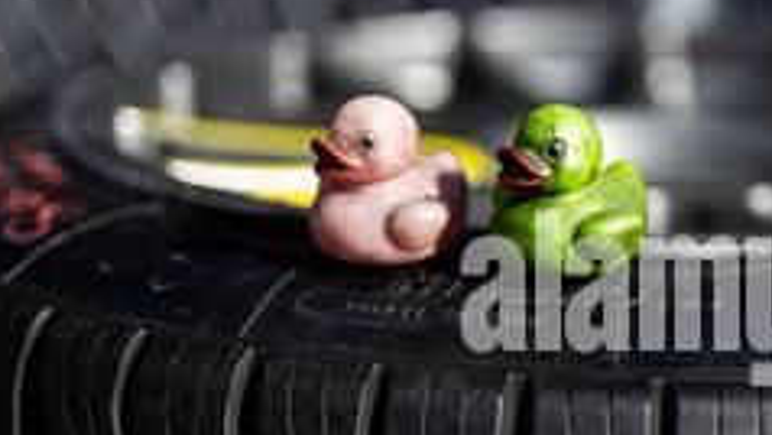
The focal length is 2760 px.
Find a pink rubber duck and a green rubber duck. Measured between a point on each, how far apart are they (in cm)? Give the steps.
Pink rubber duck: at (384, 189), depth: about 80.1 cm
Green rubber duck: at (569, 196), depth: about 78.9 cm
Gap in the image plane: about 5.4 cm
Depth gap = 80.1 - 78.9 = 1.2 cm
Straight-line distance = sqrt(gap in the image plane^2 + depth gap^2) = sqrt(5.4^2 + 1.2^2) = 5.5 cm
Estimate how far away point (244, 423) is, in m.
0.762
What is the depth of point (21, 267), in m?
0.835
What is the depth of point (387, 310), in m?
0.786
